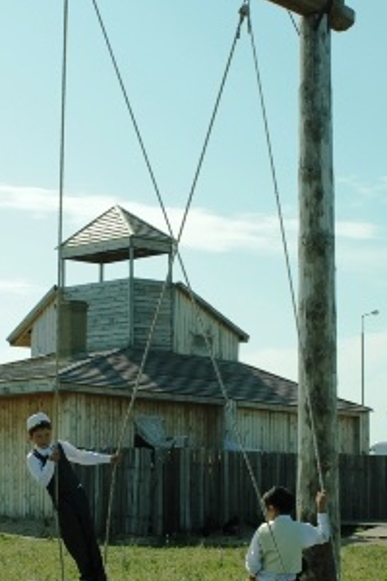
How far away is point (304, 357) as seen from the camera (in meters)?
10.3

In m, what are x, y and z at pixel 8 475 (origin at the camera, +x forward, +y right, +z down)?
(27.97, -4.23, 4.23)

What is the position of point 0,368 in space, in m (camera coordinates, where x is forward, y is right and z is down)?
(30.94, -4.86, 1.98)

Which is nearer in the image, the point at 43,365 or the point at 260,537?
the point at 260,537

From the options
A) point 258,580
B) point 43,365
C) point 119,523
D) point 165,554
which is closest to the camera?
point 258,580

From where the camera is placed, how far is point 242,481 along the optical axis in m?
25.9

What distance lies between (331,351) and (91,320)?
875 inches

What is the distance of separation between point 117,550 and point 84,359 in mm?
9941

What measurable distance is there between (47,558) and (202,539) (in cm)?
607

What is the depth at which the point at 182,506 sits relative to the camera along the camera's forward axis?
965 inches

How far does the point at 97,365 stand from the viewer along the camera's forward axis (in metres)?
28.7

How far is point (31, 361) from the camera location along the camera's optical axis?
31.3 meters

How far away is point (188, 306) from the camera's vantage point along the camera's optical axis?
34.5 metres

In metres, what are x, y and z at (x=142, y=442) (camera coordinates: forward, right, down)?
(29.14, -1.22, 3.61)

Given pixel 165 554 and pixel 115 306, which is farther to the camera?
pixel 115 306

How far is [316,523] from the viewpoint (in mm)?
10104

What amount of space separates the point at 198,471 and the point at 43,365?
6.22m

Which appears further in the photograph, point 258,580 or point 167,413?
point 167,413

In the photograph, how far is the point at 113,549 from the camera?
68.2 feet

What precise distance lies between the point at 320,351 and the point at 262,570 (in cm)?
197

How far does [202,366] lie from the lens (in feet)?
106

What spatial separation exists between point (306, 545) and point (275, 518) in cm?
32

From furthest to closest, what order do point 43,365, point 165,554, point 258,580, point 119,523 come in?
point 43,365 → point 119,523 → point 165,554 → point 258,580
